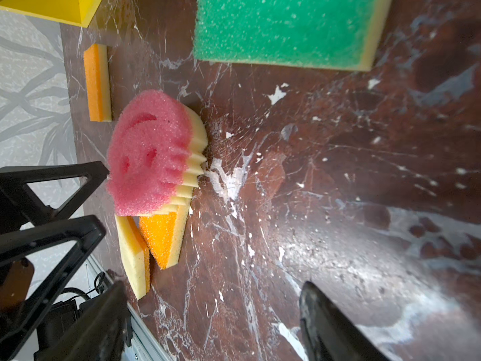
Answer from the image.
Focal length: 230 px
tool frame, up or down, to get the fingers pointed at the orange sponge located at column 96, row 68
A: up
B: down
A
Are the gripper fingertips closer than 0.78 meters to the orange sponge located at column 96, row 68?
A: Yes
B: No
A
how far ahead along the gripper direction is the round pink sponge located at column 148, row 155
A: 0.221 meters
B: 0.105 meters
B
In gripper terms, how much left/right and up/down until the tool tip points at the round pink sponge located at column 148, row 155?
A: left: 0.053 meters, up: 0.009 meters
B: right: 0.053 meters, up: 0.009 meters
A
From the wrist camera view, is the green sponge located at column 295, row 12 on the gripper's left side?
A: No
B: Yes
A
